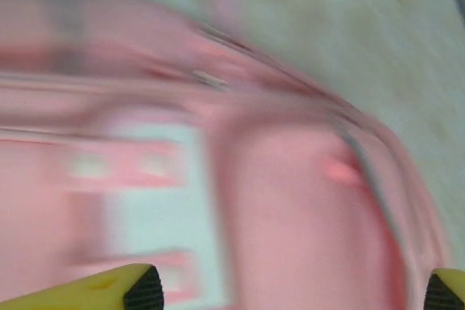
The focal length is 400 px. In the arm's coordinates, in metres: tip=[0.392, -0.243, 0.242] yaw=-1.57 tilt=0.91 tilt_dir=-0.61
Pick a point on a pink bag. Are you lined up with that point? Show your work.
Pink bag: pixel (297, 229)
Going straight down, the gripper lands at: (94, 257)
Error right in the picture ≈ 0.095 m
Error up in the picture ≈ 0.019 m
Picture right, in the arm's axes = (cos(yaw), sin(yaw)) = (cos(-1.57), sin(-1.57)) = (0.001, -1.000)
Picture up, in the arm's axes = (-sin(yaw), cos(yaw)) = (1.000, 0.001)
Move = error right × picture right + error up × picture up = 0.095 × (0.001, -1.000) + 0.019 × (1.000, 0.001) = (0.019, -0.095) m
Goal = tip + move = (0.392, -0.243) + (0.019, -0.095) = (0.411, -0.338) m
Distance to move = √(0.019² + (-0.095)²) = 0.097 m
Lined up (within 0.02 m)? 0.097 ≥ 0.02, so no
